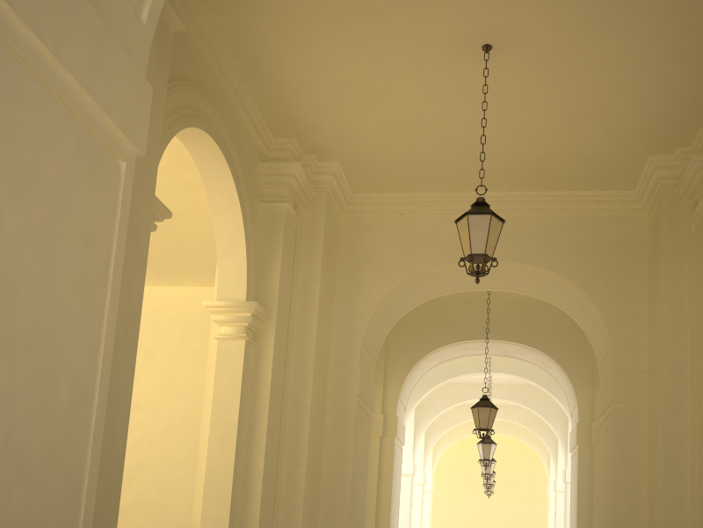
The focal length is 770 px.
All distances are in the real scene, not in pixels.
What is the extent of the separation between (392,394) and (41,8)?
1264 cm

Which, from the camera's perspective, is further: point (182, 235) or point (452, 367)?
point (452, 367)

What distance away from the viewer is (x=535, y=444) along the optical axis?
30.6 metres

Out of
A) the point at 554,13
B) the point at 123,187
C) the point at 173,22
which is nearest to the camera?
the point at 123,187

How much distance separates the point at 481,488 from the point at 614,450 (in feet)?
87.9

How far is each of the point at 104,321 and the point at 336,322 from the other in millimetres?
7501

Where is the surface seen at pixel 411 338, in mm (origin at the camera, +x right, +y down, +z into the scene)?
(1242, 1517, 15856)

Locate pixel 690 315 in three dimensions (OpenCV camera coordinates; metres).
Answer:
(4.21, 0.63, 9.51)

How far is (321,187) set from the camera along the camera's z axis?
11171 millimetres

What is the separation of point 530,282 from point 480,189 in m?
1.65

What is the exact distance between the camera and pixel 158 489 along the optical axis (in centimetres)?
1570

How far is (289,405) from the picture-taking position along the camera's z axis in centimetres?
1016

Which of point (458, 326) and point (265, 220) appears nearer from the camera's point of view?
point (265, 220)

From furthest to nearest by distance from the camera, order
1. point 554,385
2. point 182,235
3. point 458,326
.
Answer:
point 554,385, point 458,326, point 182,235

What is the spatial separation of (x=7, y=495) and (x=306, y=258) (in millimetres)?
7776

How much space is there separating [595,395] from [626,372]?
445cm

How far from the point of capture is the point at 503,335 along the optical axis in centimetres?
1553

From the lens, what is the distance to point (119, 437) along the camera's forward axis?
5.69 m

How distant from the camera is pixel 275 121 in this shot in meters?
10.2

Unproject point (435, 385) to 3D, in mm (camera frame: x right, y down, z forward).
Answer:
(2283, 3272, 20681)

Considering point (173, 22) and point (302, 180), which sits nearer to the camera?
point (173, 22)

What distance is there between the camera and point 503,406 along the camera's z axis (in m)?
27.7

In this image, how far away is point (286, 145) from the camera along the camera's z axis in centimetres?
1055
